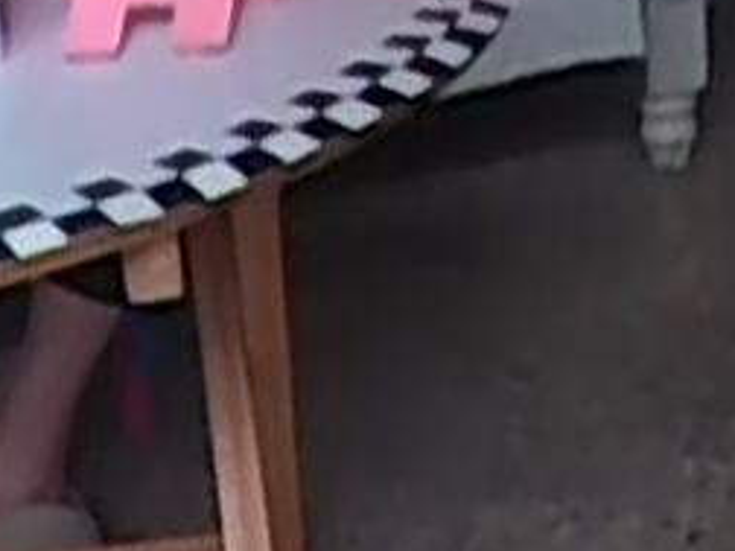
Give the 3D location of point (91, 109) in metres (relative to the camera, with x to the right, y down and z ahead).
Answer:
(-0.128, -0.077, 1.066)

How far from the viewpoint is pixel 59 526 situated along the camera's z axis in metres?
1.736

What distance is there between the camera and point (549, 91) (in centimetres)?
270.1

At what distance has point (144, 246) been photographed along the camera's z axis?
0.880 m

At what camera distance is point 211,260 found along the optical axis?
1179mm

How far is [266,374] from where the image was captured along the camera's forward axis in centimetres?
126.0

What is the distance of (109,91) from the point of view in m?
1.059

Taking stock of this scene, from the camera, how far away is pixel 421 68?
0.995m

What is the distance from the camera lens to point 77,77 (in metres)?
1.059

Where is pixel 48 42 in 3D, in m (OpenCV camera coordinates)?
(-0.148, -0.108, 1.059)

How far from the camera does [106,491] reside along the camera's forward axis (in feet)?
5.630
